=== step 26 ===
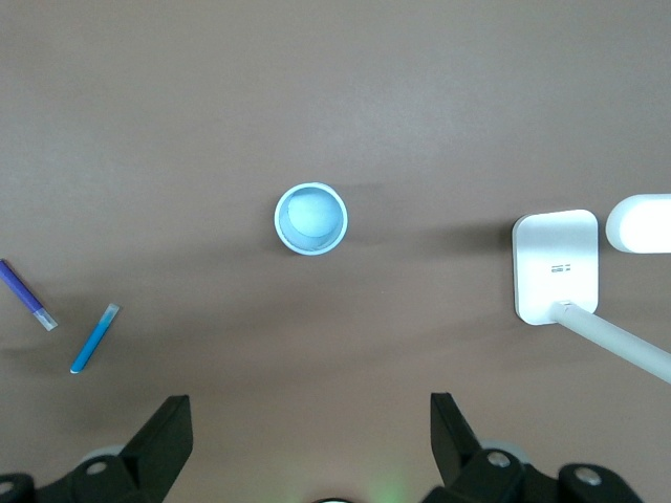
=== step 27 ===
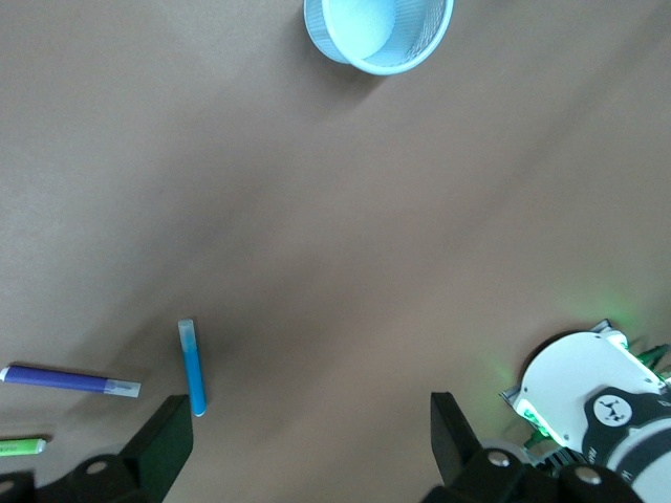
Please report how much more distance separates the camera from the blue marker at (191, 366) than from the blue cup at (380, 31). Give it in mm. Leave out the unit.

108

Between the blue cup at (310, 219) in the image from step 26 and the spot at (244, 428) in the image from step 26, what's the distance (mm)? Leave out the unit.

362

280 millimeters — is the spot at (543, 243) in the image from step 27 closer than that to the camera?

no

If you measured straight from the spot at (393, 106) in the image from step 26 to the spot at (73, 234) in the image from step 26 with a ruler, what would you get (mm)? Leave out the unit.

507

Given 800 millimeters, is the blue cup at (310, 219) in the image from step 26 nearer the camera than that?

yes

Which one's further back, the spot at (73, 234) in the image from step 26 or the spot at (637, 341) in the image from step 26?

spot at (73, 234) in the image from step 26

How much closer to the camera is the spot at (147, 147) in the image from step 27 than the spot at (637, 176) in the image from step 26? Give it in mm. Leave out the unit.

221

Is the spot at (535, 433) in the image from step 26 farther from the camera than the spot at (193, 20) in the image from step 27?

yes

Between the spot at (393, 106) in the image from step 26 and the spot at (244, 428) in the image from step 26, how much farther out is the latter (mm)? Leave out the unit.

99

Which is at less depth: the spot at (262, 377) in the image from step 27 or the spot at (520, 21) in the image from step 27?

spot at (520, 21) in the image from step 27

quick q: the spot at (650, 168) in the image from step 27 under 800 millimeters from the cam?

yes

